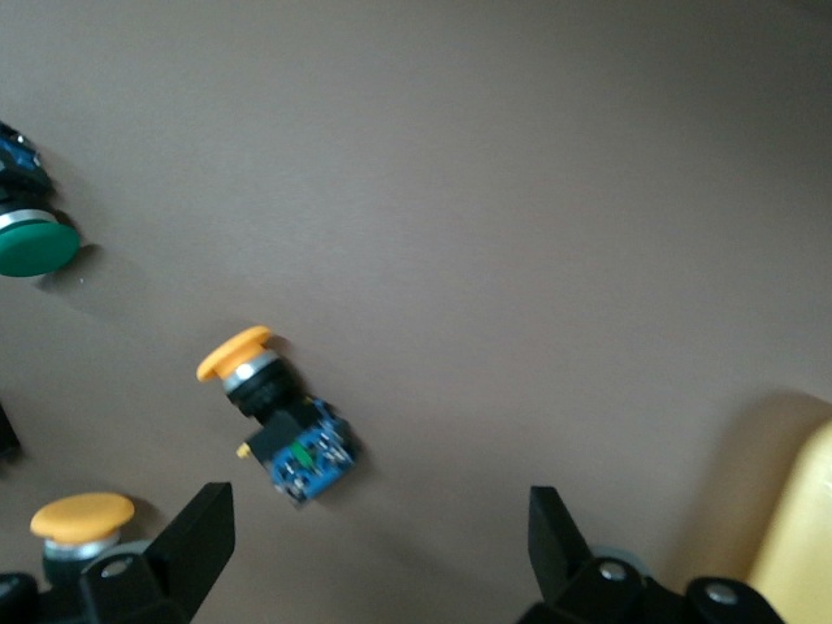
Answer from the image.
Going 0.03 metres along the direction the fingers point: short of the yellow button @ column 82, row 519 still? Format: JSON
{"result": true}
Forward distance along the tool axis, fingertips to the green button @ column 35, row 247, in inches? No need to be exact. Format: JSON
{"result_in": 3}
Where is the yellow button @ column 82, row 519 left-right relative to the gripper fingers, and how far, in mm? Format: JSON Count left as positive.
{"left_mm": 136}
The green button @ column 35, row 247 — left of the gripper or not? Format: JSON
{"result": true}
